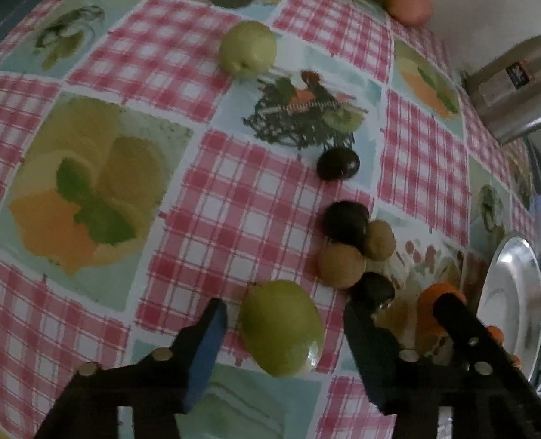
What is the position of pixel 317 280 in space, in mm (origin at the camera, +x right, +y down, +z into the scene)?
(28, 37, 154)

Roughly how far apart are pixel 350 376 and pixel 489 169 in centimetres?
30.2

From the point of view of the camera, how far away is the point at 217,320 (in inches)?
4.07

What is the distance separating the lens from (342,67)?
202 millimetres

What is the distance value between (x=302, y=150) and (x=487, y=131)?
326mm

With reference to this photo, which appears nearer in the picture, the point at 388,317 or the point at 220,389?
the point at 220,389

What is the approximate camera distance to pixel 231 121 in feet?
0.530

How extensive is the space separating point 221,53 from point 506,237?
0.294m

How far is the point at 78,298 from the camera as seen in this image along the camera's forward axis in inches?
4.43

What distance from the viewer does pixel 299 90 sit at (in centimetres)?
18.3

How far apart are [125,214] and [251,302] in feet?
0.277

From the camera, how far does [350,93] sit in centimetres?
19.6

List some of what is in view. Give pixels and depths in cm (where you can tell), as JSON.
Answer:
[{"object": "held orange", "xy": [430, 301]}, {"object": "green pear-like fruit", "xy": [281, 329], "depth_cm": 10.8}]

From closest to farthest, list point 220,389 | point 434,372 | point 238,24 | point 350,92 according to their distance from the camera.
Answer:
point 434,372 < point 220,389 < point 238,24 < point 350,92

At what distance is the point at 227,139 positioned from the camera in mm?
158

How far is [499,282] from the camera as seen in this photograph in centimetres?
21.2

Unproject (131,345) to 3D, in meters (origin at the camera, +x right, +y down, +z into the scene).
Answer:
(-0.075, 0.066, 0.116)

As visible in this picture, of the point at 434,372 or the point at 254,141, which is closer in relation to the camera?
the point at 434,372
